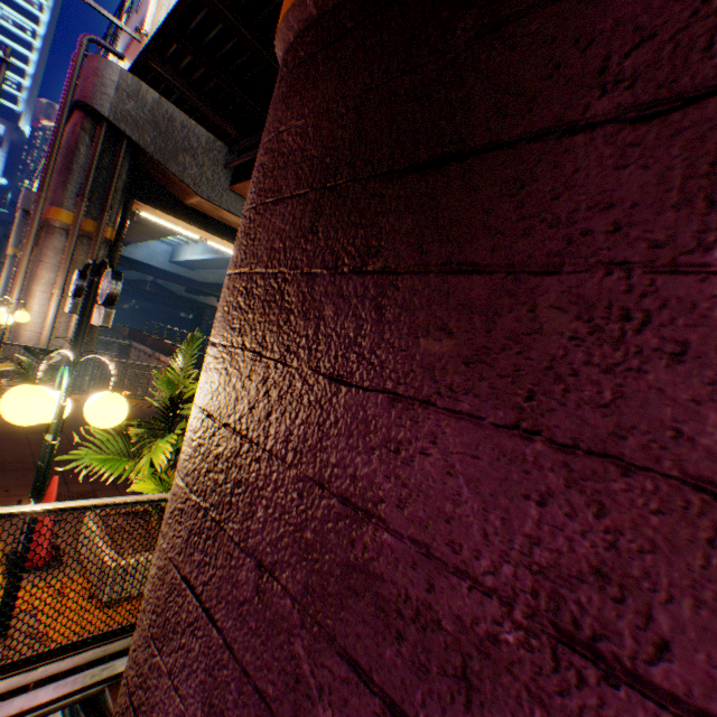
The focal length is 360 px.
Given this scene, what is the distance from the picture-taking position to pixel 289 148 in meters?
1.88

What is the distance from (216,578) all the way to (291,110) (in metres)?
2.37

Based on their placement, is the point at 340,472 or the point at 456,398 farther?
the point at 340,472

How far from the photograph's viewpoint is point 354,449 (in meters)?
1.21

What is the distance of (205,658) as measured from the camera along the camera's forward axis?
156 centimetres

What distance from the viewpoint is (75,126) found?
9.92 metres

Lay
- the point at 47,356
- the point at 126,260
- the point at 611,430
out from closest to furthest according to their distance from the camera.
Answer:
the point at 611,430, the point at 47,356, the point at 126,260

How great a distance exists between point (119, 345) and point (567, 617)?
40349 millimetres

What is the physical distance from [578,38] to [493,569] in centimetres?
139

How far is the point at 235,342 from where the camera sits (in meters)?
1.88

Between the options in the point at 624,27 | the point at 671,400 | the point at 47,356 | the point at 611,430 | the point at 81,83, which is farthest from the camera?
the point at 81,83

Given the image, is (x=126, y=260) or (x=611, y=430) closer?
(x=611, y=430)

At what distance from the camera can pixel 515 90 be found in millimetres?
1056

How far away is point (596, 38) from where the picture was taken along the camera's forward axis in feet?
3.04

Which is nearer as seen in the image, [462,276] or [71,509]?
[462,276]

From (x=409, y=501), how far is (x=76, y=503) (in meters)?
2.71

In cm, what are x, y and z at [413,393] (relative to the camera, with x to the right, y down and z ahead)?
(17, 11, 110)

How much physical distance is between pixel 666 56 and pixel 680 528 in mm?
1019

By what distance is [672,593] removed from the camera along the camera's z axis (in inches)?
25.8

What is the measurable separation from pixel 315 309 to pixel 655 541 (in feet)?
4.04

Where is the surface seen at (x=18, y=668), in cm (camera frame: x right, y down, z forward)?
(-235, 214, 247)

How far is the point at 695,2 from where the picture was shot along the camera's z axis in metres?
0.80

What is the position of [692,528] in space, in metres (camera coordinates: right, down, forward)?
(0.61, 0.31, 0.65)
